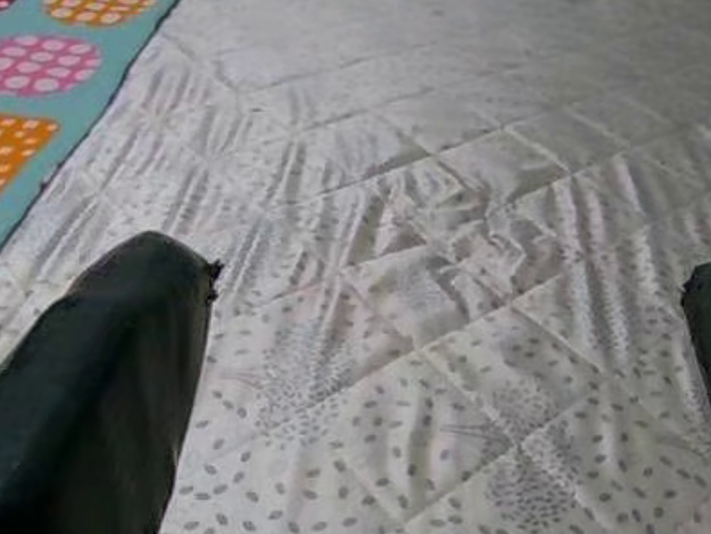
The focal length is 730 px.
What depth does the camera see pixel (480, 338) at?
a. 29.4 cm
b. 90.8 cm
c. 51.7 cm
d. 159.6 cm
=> c
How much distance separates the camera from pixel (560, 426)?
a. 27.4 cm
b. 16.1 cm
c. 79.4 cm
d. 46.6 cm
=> d
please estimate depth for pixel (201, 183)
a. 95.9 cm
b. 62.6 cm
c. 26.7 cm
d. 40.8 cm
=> b
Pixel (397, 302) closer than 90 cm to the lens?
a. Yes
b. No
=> a
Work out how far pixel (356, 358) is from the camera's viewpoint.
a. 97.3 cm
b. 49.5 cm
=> b
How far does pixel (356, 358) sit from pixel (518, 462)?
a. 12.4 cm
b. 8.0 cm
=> a
